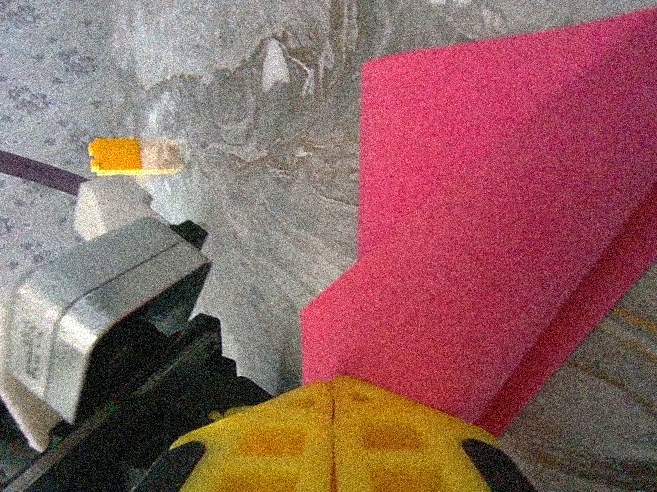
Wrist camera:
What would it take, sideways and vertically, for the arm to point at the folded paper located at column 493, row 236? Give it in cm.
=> right 2.4 and up 4.7
